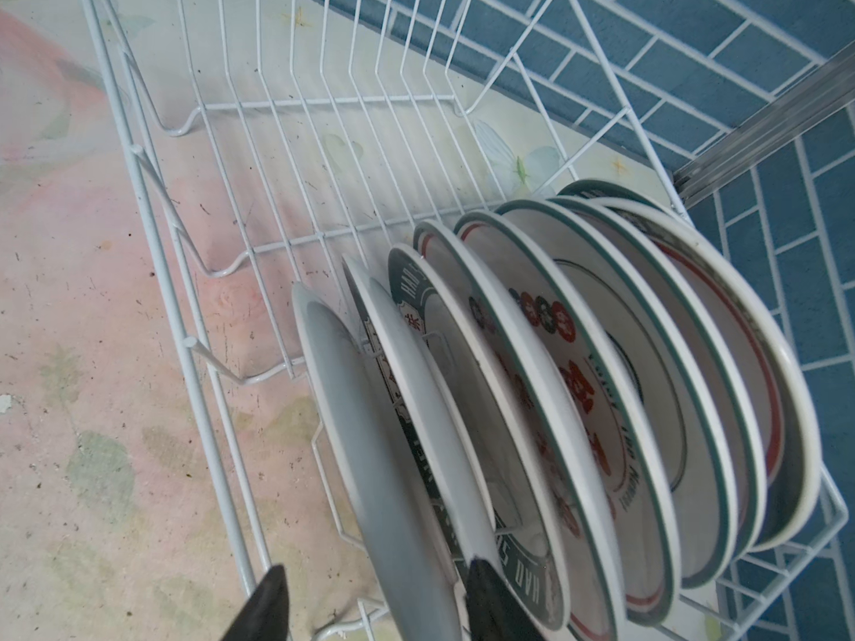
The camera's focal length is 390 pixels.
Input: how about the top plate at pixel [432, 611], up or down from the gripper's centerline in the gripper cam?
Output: Move the hand down.
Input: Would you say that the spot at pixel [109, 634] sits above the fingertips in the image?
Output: No.
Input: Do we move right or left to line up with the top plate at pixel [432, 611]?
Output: The answer is right.
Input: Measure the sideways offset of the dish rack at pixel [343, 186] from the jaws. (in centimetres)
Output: That's 2.1 cm left.
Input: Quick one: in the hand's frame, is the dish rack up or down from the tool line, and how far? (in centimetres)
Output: A correction of 6.1 cm up.
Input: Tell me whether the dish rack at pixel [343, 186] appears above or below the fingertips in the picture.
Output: In the picture, the dish rack at pixel [343, 186] is above the fingertips.
